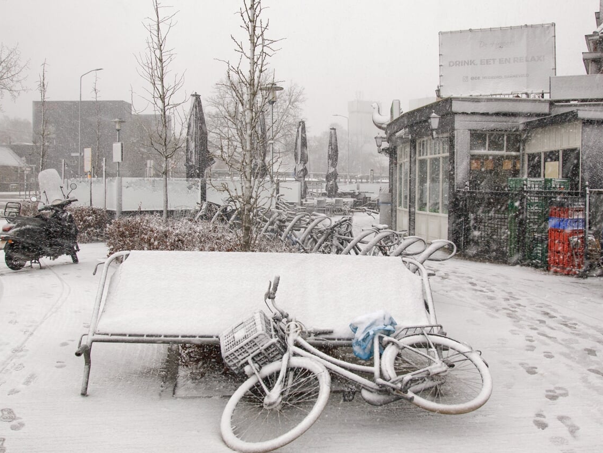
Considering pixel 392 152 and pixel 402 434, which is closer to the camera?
pixel 402 434

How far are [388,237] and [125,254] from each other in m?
3.78

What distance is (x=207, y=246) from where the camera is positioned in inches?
281

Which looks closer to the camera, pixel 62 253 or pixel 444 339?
pixel 444 339

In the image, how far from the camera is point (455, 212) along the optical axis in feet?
40.9

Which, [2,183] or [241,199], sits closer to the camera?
[241,199]

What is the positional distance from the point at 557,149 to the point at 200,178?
9080 mm

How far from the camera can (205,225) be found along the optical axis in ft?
30.6

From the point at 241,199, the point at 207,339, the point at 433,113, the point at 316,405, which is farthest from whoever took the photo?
the point at 433,113

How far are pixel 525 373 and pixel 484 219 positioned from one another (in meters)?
7.37

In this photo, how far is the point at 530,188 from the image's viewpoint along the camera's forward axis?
34.6ft

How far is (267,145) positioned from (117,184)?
364 inches

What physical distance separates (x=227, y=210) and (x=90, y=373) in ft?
23.5

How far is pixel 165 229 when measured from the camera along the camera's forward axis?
819 centimetres

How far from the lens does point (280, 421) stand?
3.51 metres

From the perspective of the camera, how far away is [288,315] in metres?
3.78

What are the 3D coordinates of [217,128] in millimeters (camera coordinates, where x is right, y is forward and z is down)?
(-1517, 10480, -1773)

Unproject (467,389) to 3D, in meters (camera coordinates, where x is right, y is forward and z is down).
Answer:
(1.09, 3.73, 1.07)

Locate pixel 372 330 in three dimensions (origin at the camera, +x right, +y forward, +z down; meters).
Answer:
(0.46, 3.73, 0.68)

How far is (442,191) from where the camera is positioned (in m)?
13.8

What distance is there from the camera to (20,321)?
6.27 m

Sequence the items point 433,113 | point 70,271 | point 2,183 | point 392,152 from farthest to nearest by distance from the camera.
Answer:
point 2,183 → point 392,152 → point 433,113 → point 70,271

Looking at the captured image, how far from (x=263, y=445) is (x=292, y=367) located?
0.53m
